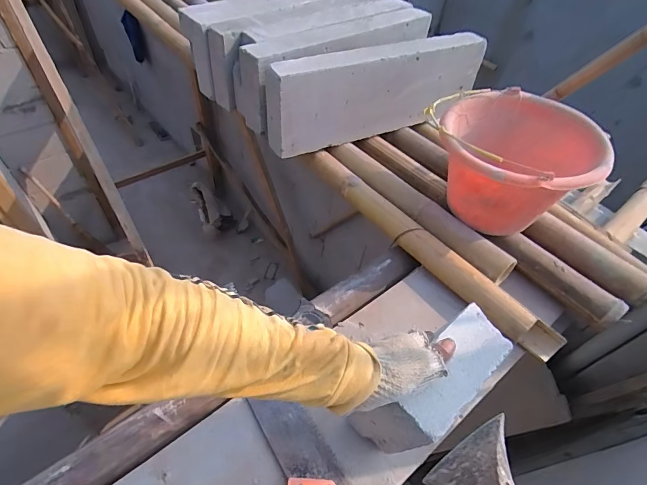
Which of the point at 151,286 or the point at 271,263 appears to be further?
the point at 271,263

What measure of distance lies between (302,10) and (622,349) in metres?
1.343

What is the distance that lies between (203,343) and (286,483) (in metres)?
0.333

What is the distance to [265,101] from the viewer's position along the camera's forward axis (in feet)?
2.761

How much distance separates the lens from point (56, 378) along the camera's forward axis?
23.3 centimetres

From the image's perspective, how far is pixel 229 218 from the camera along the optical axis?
2841 millimetres

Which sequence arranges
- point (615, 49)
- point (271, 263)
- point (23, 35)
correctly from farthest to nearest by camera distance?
point (271, 263), point (23, 35), point (615, 49)

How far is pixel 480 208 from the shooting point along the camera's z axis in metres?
0.727

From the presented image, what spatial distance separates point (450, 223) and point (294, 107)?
16.31 inches

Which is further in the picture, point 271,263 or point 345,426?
point 271,263

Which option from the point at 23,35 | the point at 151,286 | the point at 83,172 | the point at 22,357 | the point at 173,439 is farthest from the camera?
the point at 83,172

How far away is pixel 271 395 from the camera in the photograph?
35.2cm

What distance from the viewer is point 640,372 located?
43.17 inches

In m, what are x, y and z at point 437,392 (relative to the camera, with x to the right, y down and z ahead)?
(0.130, 0.170, 0.424)

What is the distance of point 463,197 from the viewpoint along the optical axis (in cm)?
71.7

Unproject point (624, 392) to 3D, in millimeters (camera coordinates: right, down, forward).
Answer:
(857, 427, 1065)

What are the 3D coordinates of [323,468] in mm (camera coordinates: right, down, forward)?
(0, 321, 531)

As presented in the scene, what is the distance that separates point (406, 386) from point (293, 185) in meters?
1.933

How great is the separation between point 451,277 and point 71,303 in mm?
652

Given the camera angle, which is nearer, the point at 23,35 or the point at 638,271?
the point at 638,271

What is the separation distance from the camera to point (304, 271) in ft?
8.198

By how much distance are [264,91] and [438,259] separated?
52.0cm

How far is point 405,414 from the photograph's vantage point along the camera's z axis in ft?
1.355
